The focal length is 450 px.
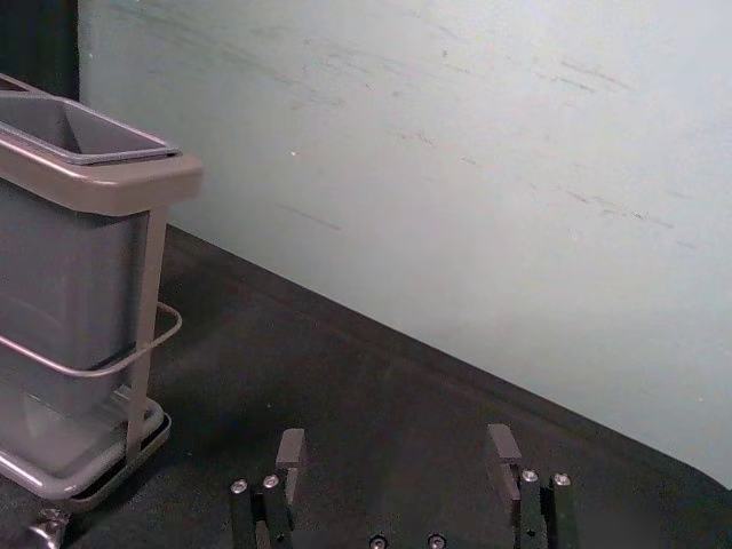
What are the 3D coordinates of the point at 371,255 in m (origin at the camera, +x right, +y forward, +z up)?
(0.010, 0.739, 0.033)

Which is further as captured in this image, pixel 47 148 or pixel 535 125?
pixel 535 125

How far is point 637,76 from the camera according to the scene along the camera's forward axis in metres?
0.55

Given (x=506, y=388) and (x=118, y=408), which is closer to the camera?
(x=118, y=408)

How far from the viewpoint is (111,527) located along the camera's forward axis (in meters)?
0.21

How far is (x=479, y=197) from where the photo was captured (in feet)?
2.14

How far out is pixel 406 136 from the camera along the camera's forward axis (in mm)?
656

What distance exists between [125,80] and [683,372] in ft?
3.29

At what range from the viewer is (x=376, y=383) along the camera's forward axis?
1.167 feet

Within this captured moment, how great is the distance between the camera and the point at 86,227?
0.16 metres

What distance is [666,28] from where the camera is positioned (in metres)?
0.52

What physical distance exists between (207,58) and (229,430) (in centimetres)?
63.8

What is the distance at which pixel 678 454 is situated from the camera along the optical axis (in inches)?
27.40

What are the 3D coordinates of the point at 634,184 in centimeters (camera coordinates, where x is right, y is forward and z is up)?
(35.4, 58.8, 12.0)

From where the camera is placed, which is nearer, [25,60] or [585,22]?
[585,22]

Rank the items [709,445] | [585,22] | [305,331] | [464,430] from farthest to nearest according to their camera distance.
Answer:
[709,445] > [585,22] > [305,331] > [464,430]

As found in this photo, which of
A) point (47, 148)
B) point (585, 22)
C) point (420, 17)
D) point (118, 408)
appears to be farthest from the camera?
point (420, 17)

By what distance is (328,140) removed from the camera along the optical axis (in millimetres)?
693

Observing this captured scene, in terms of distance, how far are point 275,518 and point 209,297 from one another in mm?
295

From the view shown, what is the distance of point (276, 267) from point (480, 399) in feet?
1.68

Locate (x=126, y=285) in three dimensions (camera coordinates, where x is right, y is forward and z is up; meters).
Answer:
(-0.100, 0.187, -0.004)

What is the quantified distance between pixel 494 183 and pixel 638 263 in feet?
0.74

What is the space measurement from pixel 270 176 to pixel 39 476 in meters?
0.60
